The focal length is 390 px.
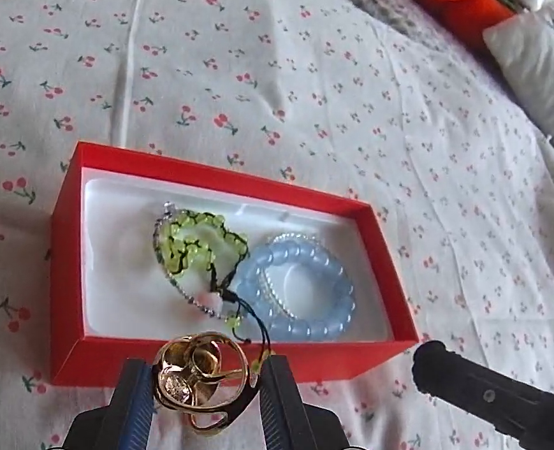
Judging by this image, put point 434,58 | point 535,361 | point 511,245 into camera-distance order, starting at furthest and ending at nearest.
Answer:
point 434,58, point 511,245, point 535,361

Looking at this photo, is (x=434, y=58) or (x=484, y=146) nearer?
(x=484, y=146)

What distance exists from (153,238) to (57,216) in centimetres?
5.1

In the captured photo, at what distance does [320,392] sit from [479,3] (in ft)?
2.794

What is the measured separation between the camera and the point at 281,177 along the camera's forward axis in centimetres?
33.3

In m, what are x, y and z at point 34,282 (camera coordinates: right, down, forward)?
(-0.112, 0.026, 0.197)

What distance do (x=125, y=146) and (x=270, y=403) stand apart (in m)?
0.215

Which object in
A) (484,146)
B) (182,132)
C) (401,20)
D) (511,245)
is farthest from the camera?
(401,20)

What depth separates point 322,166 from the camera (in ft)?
1.185

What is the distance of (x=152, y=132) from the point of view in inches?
11.38

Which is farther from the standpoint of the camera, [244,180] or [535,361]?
[535,361]

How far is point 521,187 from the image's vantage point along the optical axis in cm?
58.3

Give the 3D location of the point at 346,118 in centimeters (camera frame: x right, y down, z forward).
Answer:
(6.8, -10.2, 44.2)

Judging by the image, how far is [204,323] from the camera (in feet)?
0.644

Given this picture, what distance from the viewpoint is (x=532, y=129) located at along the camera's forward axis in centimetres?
65.3

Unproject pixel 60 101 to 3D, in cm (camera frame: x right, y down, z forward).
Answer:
(-13.2, -7.9, 26.2)

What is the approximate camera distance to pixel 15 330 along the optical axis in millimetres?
179

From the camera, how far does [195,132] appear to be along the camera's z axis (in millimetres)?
308

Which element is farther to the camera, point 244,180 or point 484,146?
point 484,146

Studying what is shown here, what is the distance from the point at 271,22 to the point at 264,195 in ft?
0.784

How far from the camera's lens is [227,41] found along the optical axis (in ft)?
1.274

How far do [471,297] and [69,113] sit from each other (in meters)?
0.352

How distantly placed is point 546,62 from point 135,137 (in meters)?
0.818
